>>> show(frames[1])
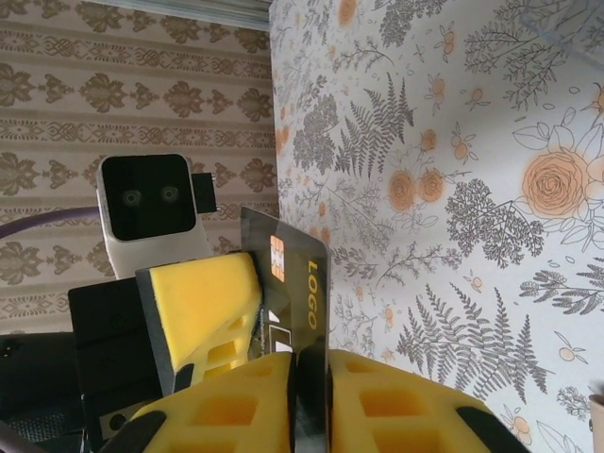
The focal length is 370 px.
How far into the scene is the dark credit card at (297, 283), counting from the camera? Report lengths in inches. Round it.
Around 3 inches.
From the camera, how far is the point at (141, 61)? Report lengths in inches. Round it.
Around 26 inches.
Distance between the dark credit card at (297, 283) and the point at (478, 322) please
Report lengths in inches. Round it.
Around 10 inches.
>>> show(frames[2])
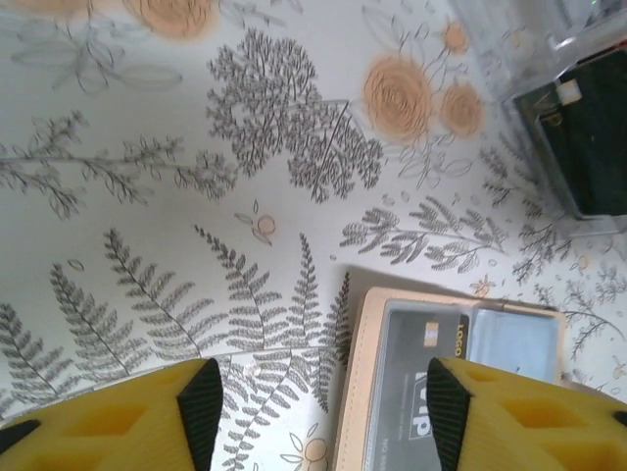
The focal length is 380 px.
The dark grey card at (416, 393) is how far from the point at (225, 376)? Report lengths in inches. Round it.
Around 3 inches.
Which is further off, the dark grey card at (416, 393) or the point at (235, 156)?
The dark grey card at (416, 393).
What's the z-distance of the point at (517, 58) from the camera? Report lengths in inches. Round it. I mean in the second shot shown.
Around 9 inches.
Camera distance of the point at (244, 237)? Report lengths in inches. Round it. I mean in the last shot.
Around 6 inches.
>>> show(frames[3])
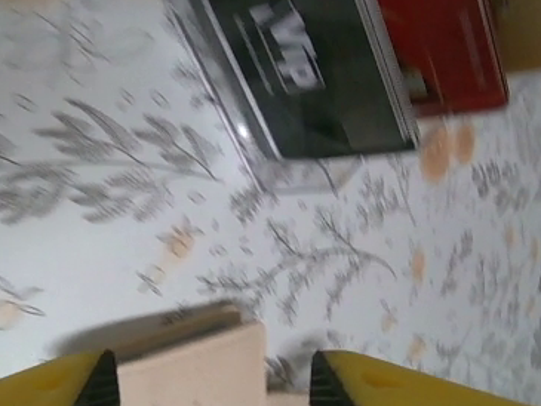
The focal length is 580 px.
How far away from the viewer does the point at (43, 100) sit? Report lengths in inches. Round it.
Around 6 inches.
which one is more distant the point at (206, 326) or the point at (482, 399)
The point at (206, 326).
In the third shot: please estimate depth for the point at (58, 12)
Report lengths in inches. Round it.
Around 6 inches.
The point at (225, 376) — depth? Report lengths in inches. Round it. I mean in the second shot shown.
Around 6 inches.
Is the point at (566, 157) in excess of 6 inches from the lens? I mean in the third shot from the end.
Yes.
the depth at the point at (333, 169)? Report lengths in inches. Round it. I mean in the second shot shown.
Around 7 inches.
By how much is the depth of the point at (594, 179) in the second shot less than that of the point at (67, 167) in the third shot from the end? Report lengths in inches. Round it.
16 inches.
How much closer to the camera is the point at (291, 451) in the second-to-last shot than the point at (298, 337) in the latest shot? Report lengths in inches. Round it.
4 inches.
